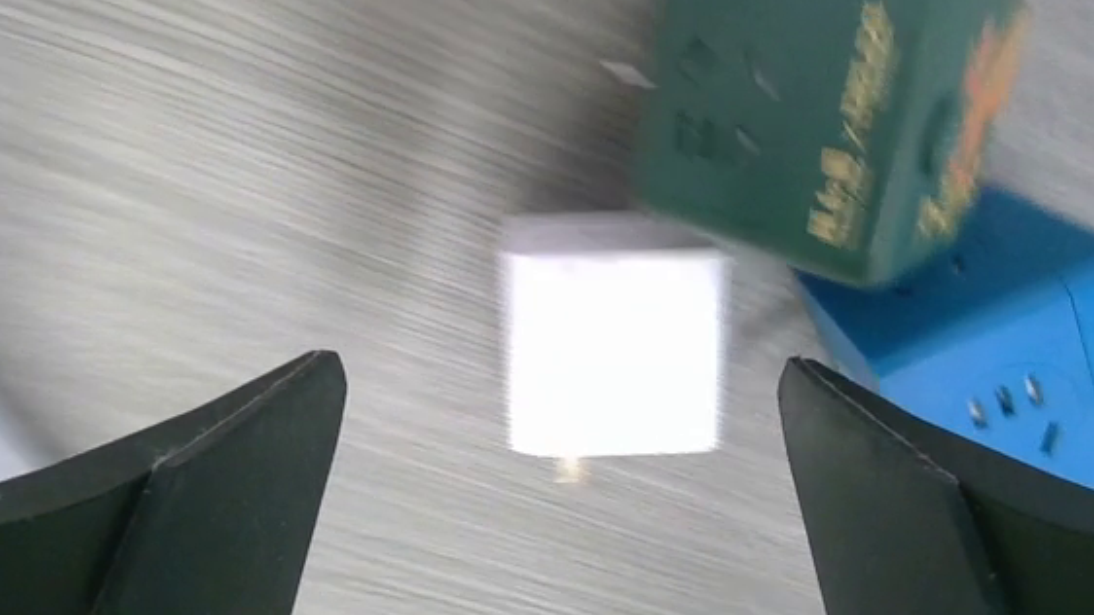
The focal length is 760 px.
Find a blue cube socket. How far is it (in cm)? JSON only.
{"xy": [1007, 349], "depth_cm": 15.8}
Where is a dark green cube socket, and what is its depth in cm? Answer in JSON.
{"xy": [822, 125], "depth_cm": 13.6}
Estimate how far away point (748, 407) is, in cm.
23.6
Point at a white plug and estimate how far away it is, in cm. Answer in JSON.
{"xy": [614, 349], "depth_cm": 19.3}
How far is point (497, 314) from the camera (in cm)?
22.2
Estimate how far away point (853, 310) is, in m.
0.180
